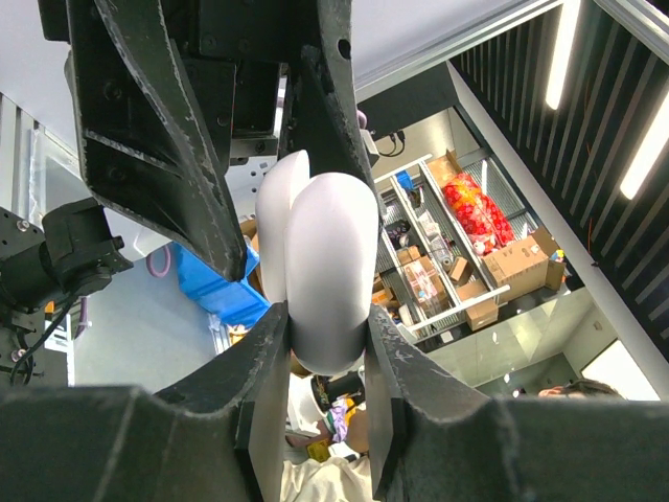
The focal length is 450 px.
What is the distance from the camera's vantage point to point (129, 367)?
2.072 ft

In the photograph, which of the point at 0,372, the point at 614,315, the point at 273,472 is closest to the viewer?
the point at 273,472

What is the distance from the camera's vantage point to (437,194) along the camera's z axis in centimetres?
420.0

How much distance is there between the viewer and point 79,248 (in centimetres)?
44.1

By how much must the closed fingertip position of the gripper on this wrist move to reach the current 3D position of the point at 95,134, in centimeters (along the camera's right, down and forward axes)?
(-8.2, -6.1, 0.9)

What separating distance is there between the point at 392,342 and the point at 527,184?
456.9cm

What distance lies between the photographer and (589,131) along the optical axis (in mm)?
3358

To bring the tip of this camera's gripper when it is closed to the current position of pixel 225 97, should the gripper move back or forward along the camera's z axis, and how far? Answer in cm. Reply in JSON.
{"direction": "forward", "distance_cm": 4.0}

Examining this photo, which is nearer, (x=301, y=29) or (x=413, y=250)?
(x=301, y=29)

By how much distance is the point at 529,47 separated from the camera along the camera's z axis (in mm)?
3634

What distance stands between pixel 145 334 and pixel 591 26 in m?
3.344

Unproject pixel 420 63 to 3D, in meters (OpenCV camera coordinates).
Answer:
(0.158, -0.344, 0.826)

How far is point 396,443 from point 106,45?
155 mm

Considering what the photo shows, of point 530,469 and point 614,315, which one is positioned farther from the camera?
point 614,315

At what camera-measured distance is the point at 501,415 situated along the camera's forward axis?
3.5 centimetres

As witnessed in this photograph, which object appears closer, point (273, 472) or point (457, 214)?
point (273, 472)

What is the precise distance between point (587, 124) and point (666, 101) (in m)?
0.871

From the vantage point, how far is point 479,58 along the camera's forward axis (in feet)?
14.398

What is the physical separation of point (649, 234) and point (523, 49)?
69.92 inches

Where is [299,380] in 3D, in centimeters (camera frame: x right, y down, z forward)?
(-8.9, 32.8, 113.6)

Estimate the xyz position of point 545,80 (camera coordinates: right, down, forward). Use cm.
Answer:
(169.4, -137.4, 361.0)

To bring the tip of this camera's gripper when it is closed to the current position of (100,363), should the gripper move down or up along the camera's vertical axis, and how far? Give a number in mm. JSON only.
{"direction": "down", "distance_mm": 126}

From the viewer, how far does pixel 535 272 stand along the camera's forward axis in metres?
3.807

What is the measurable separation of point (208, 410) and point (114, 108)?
13.5 cm

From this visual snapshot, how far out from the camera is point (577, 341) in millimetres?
4359

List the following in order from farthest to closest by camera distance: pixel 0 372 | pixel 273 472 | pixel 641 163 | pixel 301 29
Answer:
pixel 641 163 → pixel 0 372 → pixel 301 29 → pixel 273 472

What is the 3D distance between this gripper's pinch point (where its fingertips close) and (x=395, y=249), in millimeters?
4140
